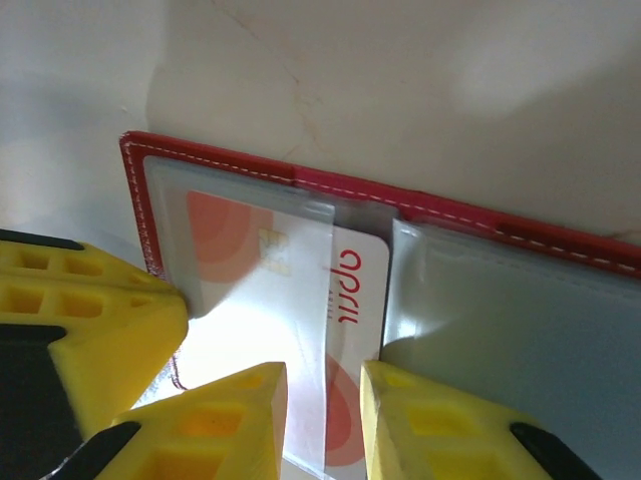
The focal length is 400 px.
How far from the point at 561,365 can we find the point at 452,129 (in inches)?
1.84

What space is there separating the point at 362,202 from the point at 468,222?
0.069 feet

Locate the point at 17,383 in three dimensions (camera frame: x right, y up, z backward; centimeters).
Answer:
(-6.5, -3.1, -8.3)

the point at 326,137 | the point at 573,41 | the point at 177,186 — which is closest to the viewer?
the point at 573,41

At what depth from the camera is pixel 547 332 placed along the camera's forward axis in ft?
0.229

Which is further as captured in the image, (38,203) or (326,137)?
(38,203)

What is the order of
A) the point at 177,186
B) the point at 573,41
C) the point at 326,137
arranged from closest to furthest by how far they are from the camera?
the point at 573,41, the point at 326,137, the point at 177,186

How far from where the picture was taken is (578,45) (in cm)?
5.4

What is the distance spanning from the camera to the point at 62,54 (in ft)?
0.385

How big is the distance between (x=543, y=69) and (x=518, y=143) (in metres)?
0.011

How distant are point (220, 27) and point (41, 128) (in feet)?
0.330

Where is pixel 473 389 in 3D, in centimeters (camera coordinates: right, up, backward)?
(3.2, -3.1, -8.3)

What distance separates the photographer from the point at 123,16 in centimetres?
9.7

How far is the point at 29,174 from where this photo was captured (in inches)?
6.48

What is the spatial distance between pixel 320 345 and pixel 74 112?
10.9 centimetres

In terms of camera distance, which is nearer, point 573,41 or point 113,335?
point 573,41

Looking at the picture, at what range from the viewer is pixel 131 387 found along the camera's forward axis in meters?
0.103

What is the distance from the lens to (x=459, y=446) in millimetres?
58

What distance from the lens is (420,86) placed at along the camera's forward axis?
0.067 m

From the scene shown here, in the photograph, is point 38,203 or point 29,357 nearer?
point 29,357

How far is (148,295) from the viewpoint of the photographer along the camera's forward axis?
0.112 meters

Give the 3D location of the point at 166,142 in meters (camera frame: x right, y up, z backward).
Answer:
(-0.042, 0.026, -0.106)

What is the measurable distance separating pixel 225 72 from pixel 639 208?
0.268 ft
